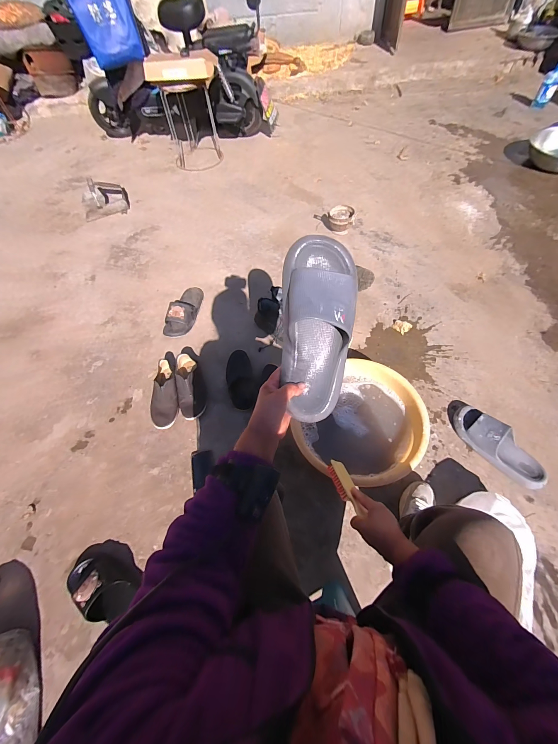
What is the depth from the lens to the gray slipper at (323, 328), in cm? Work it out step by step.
Opposite edges: (319, 235), (315, 423)
Physical size across the line of sight ≈ 28.9 cm
Size in pixels = √((319 − 315)² + (423 − 235)²) = 188 px
Focal length ≈ 290 px
Distance = focal length × physical size ÷ size in pixels = 290 × 28.9 ÷ 188 = 44.6 cm
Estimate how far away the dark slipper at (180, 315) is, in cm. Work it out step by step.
Opposite edges: (191, 287), (173, 337)
Physical size across the line of sight ≈ 24.4 cm
Size in pixels = √((191 − 173)² + (337 − 287)²) = 53 px
Distance = focal length × physical size ÷ size in pixels = 290 × 24.4 ÷ 53 = 133.5 cm
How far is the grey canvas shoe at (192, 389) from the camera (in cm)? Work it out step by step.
Opposite edges: (187, 350), (195, 419)
Physical size across the line of sight ≈ 26.8 cm
Size in pixels = √((195 − 187)² + (419 − 350)²) = 69 px
Distance = focal length × physical size ÷ size in pixels = 290 × 26.8 ÷ 69 = 112.6 cm
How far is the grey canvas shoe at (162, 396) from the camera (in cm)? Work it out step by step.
Opposite edges: (167, 353), (167, 429)
Physical size across the line of sight ≈ 29.0 cm
Size in pixels = 429 − 353 = 76 px
Distance = focal length × physical size ÷ size in pixels = 290 × 29.0 ÷ 76 = 110.7 cm
